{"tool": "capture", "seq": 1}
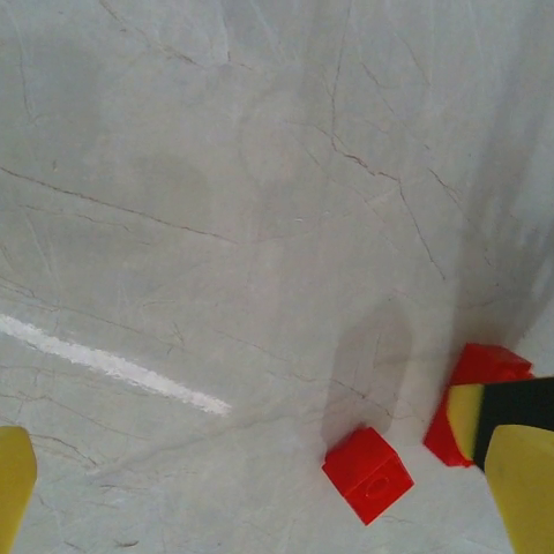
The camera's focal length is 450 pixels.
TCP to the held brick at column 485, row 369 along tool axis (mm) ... 112
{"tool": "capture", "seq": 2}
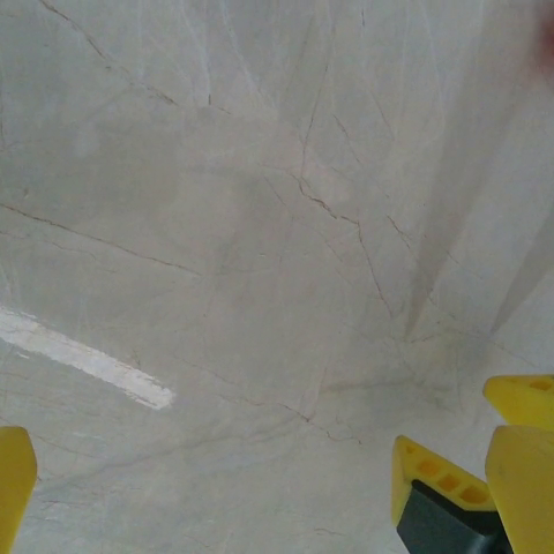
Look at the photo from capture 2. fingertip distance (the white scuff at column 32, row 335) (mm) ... 93
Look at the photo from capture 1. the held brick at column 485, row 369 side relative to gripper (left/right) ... right
